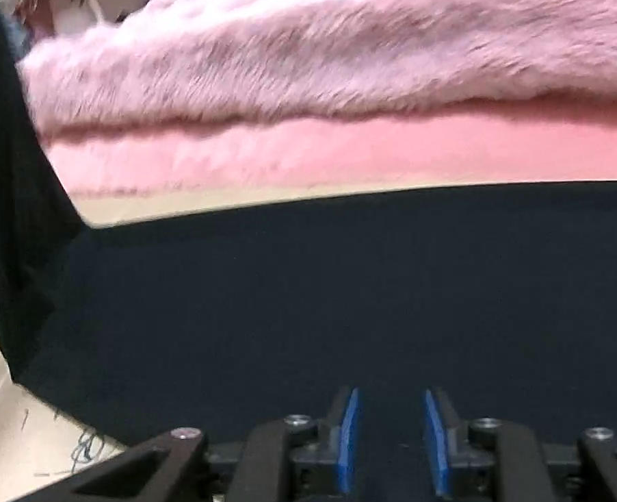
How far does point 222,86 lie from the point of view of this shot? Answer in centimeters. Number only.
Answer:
47.2
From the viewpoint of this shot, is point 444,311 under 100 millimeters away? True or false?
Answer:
False
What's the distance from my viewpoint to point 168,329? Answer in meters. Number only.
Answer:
0.317
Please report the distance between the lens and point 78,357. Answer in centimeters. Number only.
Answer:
33.2
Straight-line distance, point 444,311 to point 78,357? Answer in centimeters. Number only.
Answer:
25.0
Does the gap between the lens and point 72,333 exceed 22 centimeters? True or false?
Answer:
True
